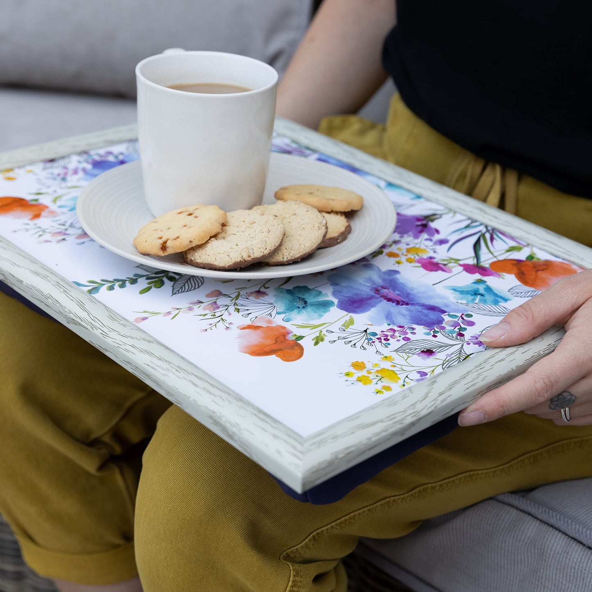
depth of the cream ceramic plate: 62.8 cm
camera proximity the white ceramic mug vs the spot at (46,185): the white ceramic mug
the biscuit at (239,241) range from camera: 55.6 cm
camera range to the spot at (110,159): 73.3 cm
the spot at (490,76)/the spot at (554,305) farther from lens: the spot at (490,76)
